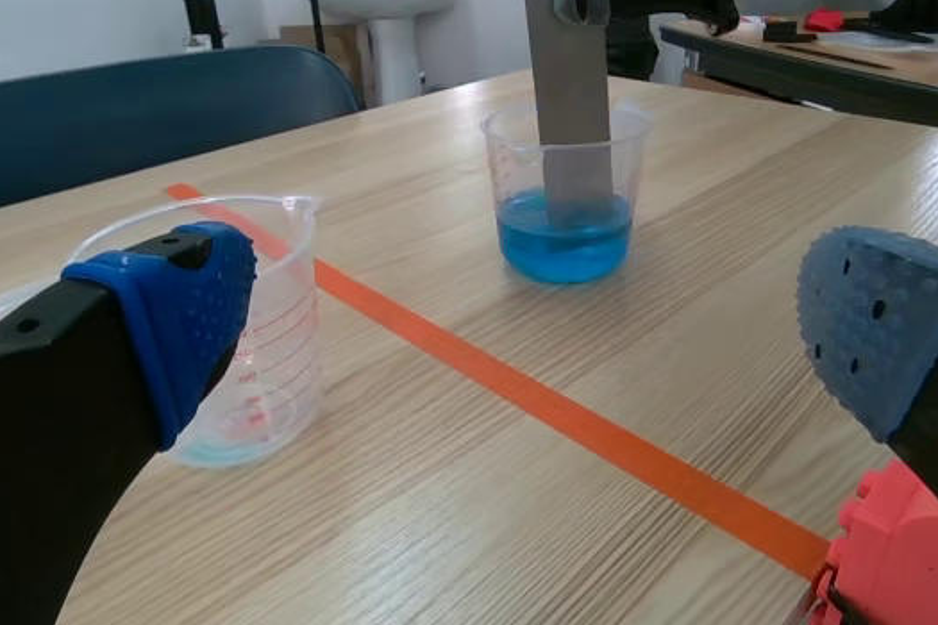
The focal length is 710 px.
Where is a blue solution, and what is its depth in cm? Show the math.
Position in the image: (579, 249)
Opposite edges: (499, 232), (627, 243)
Size in pixels = √((627 − 499)² + (243 − 232)²) = 128 px
True size ≈ 7.2 cm
Distance from the camera = focal length × true size / size in pixels = 710 × 7.2 / 128 = 39.9 cm
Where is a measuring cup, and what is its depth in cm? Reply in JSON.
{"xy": [268, 395], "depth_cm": 25.8}
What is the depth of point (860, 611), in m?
0.202
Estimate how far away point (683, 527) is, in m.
0.238
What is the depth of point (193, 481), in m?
0.270
